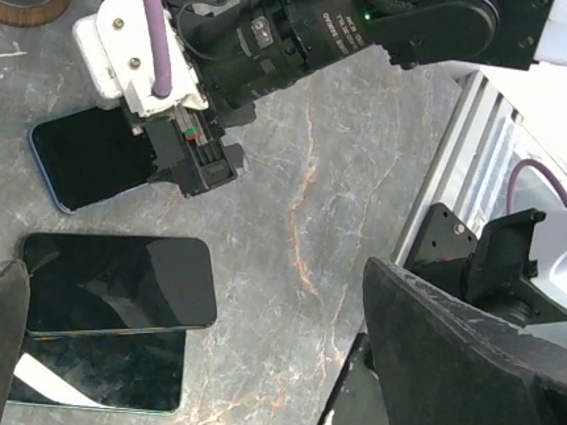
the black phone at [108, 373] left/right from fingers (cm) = left 6
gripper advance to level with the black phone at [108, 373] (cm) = 8
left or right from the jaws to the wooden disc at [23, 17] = left
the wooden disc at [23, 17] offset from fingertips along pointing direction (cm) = 30
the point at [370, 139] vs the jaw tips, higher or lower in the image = higher
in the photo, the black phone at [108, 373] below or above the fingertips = below
